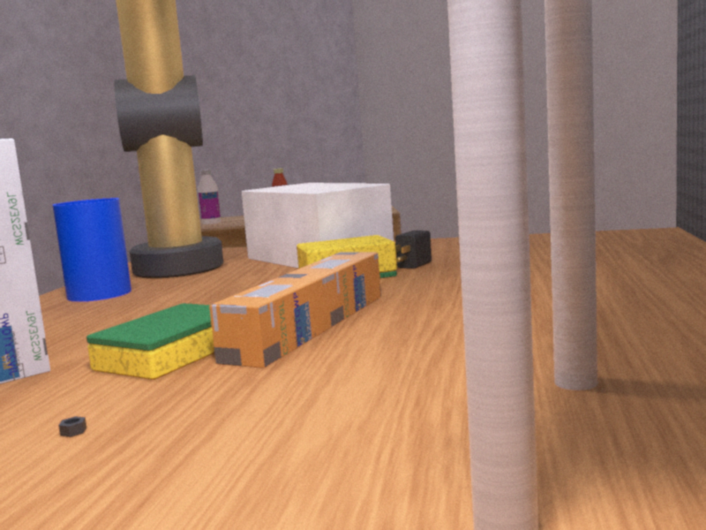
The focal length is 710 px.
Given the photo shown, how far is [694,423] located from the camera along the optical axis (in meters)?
0.348

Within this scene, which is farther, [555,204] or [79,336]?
[79,336]

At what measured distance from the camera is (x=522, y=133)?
236mm

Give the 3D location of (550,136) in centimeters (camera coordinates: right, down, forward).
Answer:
(10.8, -7.0, 38.7)

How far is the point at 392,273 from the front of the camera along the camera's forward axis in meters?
0.759

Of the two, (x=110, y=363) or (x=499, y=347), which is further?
(x=110, y=363)

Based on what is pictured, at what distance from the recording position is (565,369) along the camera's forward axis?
40.4 cm

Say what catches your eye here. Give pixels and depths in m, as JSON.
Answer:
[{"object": "sponge", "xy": [153, 343], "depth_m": 0.474}, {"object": "box", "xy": [312, 216], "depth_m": 0.811}, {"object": "nut", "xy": [72, 427], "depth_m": 0.391}]

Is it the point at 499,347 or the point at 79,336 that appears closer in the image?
the point at 499,347

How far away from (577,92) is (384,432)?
8.06 inches

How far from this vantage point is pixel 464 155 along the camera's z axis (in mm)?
238

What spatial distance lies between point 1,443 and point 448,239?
0.694 metres

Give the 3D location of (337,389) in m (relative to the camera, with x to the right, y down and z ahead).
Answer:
(-0.009, 0.076, 0.433)

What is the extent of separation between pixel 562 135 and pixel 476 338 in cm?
17.7

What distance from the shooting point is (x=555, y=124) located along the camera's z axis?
1.252 feet

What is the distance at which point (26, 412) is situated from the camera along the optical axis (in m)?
0.434

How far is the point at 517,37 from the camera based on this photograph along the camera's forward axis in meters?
0.229

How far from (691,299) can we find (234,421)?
394 millimetres
